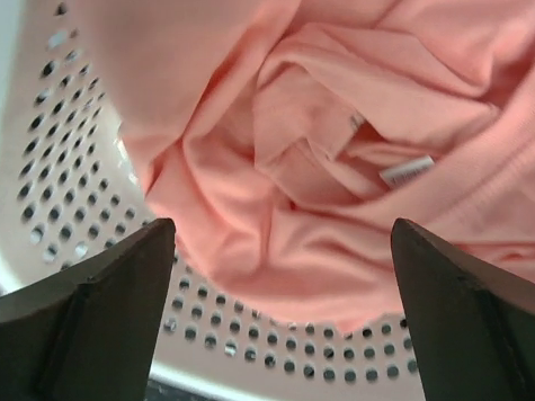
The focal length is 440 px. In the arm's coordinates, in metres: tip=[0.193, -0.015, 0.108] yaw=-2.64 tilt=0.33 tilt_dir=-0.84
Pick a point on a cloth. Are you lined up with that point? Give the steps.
Cloth: pixel (291, 47)
Where the gripper would land: (292, 149)
Error right in the picture ~ 0.000 m
Error up in the picture ~ 0.047 m
Picture right, in the arm's axes = (cos(yaw), sin(yaw)) = (cos(-2.64), sin(-2.64)) = (-0.877, -0.481)
Picture up, in the arm's axes = (-sin(yaw), cos(yaw)) = (0.481, -0.877)
Move = error right * picture right + error up * picture up = 0.000 * (-0.877, -0.481) + 0.047 * (0.481, -0.877) = (0.023, -0.041) m
Goal = tip + move = (0.193, -0.015) + (0.023, -0.041) = (0.216, -0.056) m
Distance to move = sqrt(0.023**2 + (-0.041)**2) = 0.047 m
Lined up (within 0.02 m)? 0.047 >= 0.02, so no
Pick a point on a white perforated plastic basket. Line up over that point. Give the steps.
White perforated plastic basket: pixel (51, 192)
Where the gripper would land: (292, 149)
Error right in the picture ~ -0.106 m
Error up in the picture ~ -0.012 m
Picture right, in the arm's axes = (cos(yaw), sin(yaw)) = (cos(-2.64), sin(-2.64)) = (-0.877, -0.481)
Picture up, in the arm's axes = (-sin(yaw), cos(yaw)) = (0.481, -0.877)
Move = error right * picture right + error up * picture up = -0.106 * (-0.877, -0.481) + (-0.012) * (0.481, -0.877) = (0.087, 0.062) m
Goal = tip + move = (0.193, -0.015) + (0.087, 0.062) = (0.280, 0.047) m
Distance to move = sqrt(0.087**2 + 0.062**2) = 0.107 m
Already lined up (within 0.02 m)? 0.107 >= 0.02, so no
